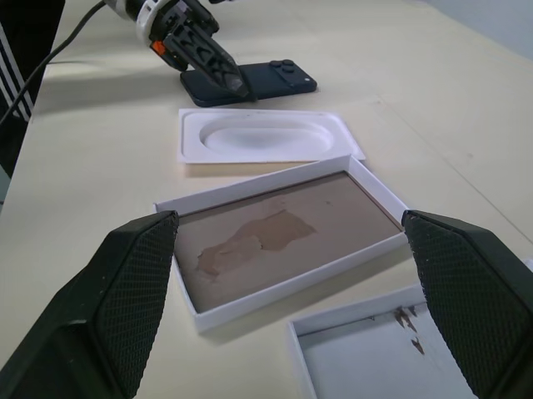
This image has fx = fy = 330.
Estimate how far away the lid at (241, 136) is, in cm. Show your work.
Physical size ~ 17.2 cm
Opposite edges: (180, 136), (352, 136)
Apparent size = 352 - 180 = 172 px
Distance from the camera = focal length * physical size / apparent size = 330 * 17.2 / 172 = 33.0 cm
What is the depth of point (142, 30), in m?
0.319
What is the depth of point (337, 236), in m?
0.243
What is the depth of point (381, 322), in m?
0.197
